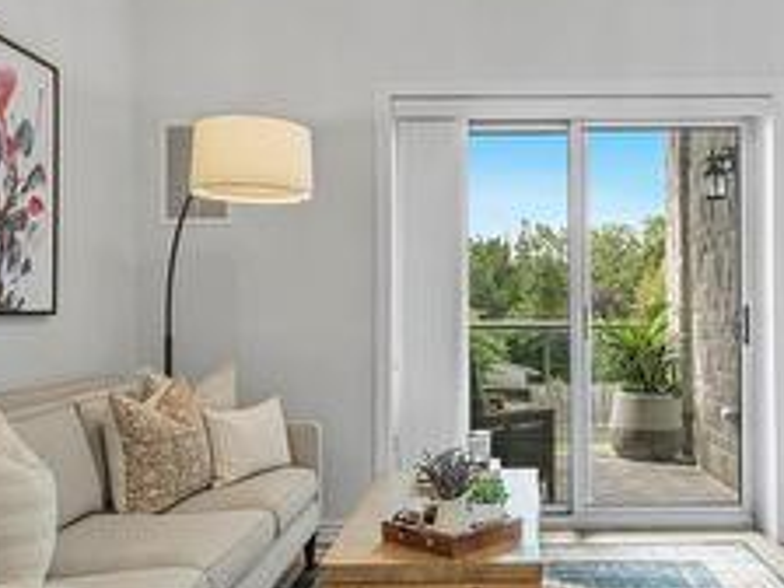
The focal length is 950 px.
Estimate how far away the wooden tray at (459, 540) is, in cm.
226.8
